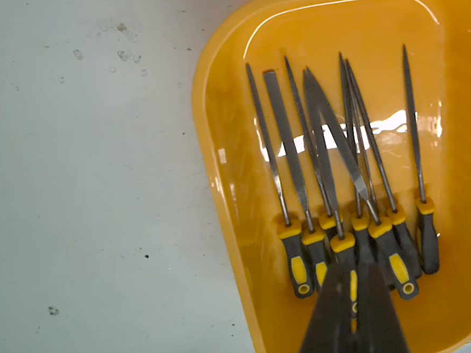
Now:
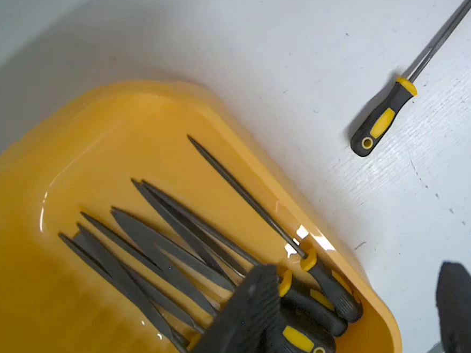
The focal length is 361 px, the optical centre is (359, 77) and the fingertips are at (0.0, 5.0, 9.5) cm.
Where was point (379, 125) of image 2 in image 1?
out of view
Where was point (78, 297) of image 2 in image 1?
[241, 134]
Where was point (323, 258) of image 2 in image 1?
[435, 212]
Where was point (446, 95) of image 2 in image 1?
out of view
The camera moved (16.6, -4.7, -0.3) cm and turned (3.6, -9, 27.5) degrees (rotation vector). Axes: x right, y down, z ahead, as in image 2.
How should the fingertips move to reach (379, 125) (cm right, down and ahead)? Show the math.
Same point in image 1: out of view, so can't triangulate
Estimated depth ≈ 25.5 cm
Right of the camera ≈ 1.4 cm
Down from the camera ≈ 3.2 cm
Offset = (right, down, depth) - fingertips = (1.4, 3.2, 25.5) - (0.0, 5.0, 9.5) = (1.4, -1.8, 16.0) cm
Between the fingers? no
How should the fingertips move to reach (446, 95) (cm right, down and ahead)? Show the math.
Same point in image 1: out of view, so can't triangulate
Estimated depth ≈ 27.7 cm
Right of the camera = (x - centre x) * depth / focal length = (446 - 359) * 27.7 / 361 = 6.7 cm
Down from the camera = (y - centre y) * depth / focal length = (95 - 77) * 27.7 / 361 = 1.4 cm
Offset = (right, down, depth) - fingertips = (6.7, 1.4, 27.7) - (0.0, 5.0, 9.5) = (6.7, -3.6, 18.2) cm
Between the fingers? no
